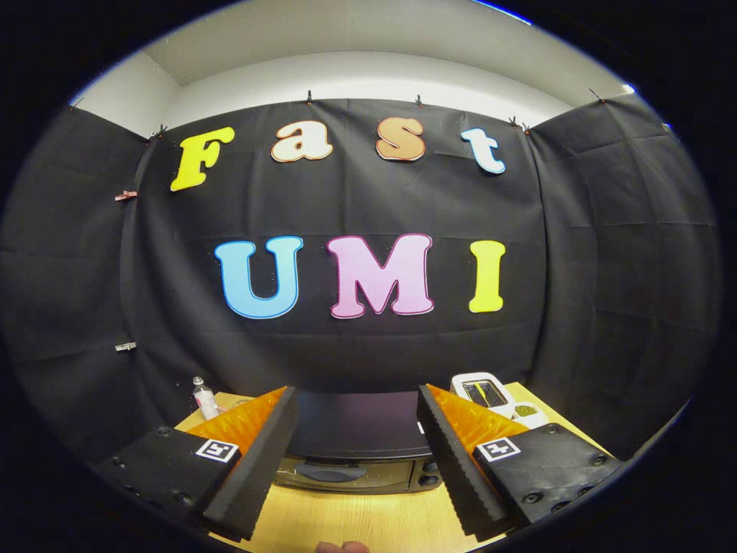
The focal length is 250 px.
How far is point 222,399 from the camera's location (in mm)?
707

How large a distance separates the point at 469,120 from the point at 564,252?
2.809 ft

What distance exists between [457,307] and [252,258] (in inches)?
30.08

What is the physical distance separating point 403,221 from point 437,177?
27.2cm

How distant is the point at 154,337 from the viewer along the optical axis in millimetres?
717

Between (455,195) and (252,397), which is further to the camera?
(455,195)

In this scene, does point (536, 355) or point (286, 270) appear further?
point (536, 355)

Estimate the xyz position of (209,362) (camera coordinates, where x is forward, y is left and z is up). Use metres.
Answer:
(0.755, 0.593, -0.367)

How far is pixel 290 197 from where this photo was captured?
819mm

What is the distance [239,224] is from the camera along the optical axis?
0.79 m

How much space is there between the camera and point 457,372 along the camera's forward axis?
87.7 cm

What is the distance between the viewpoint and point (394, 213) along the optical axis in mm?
870

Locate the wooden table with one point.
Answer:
(349, 522)

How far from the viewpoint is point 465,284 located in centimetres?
89.7

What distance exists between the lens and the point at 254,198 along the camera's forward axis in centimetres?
79.7

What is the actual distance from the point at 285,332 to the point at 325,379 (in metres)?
0.24

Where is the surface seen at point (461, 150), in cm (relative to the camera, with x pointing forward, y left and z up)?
(93.0, -41.9, 64.5)
